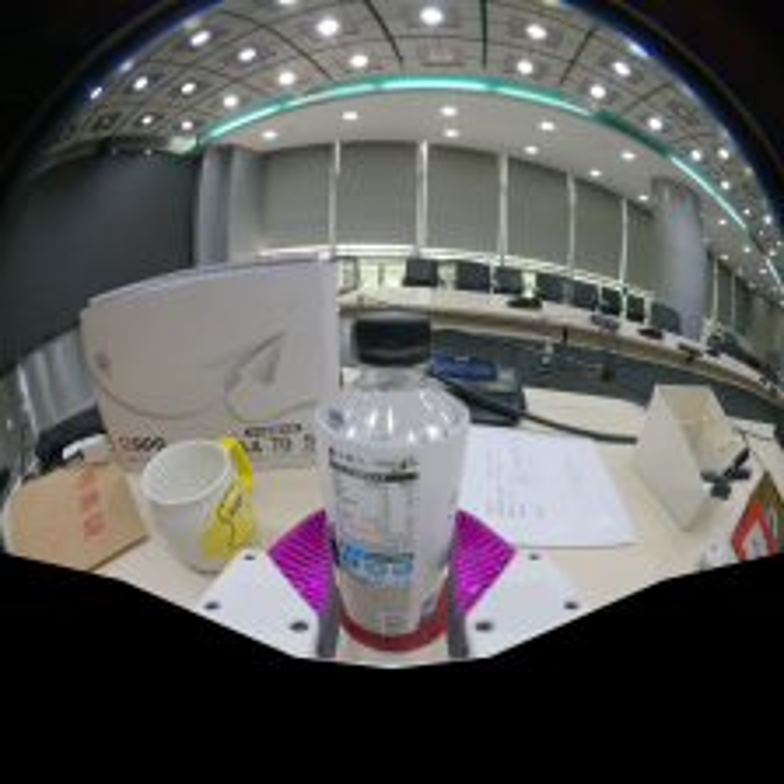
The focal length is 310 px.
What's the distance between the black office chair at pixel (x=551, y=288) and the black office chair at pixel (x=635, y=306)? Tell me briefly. Estimated: 2.220 m.
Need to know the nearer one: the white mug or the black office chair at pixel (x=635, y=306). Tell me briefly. The white mug is closest.
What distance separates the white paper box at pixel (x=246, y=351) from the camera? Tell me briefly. Roughly 0.257 m from the viewpoint.
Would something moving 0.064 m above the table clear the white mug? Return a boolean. False
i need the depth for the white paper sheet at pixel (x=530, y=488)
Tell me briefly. Looks like 0.306 m.
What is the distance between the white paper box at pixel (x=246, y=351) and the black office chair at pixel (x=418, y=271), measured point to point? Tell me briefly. Straight line: 4.449 m.
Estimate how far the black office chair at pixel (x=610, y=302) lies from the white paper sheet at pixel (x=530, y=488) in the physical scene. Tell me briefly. ~6.041 m
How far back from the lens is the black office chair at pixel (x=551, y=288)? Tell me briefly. 4.327 m, roughly.
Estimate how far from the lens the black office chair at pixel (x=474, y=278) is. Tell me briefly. 4.272 m from the camera.
